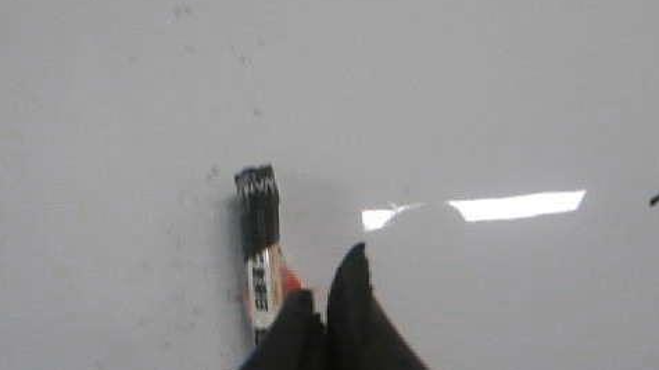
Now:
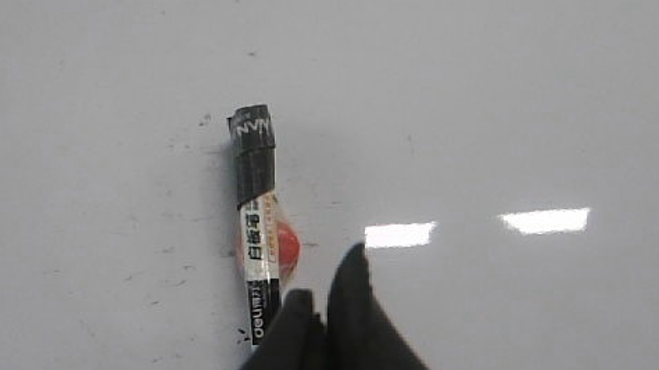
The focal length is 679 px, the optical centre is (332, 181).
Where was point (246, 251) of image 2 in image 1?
[253, 301]
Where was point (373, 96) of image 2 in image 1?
[372, 148]
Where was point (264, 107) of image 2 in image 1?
[269, 167]
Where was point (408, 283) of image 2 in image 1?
[404, 327]
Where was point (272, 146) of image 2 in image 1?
[277, 202]
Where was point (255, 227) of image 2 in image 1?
[262, 280]
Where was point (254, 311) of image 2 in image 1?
hidden
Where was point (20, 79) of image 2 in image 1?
[38, 133]
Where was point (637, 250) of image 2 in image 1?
[619, 296]
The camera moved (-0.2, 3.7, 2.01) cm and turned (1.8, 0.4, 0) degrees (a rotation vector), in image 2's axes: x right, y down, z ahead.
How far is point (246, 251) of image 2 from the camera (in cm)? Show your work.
Match in image 1: (253, 301)
Lens distortion: small
Corrected for the turn = (253, 301) rotated by (-1.8, -0.4, 0) degrees = (248, 323)
Shift in y = 323 - 251 = 72 px
Pixels from centre = 323 - 181 = 142 px
Depth = (focal length × move down - pixels from centre × move ahead) / shift = (679 × 3.7 - 142 × 2.01) / 72 = (2512.3 - 285.42) / 72 = 2226.88 / 72 = 30.9 cm
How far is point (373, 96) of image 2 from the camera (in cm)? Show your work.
Match in image 1: (372, 148)
Lens distortion: small
Corrected for the turn = (372, 148) rotated by (-1.8, -0.4, 0) degrees = (367, 169)
Shift in y = 169 - 96 = 73 px
Pixels from centre = 169 - 181 = -12 px
Depth = (focal length × move down - pixels from centre × move ahead) / shift = (679 × 3.7 - (-12) × 2.01) / 73 = (2512.3 - (-24.12)) / 73 = 2536.42 / 73 = 34.7 cm
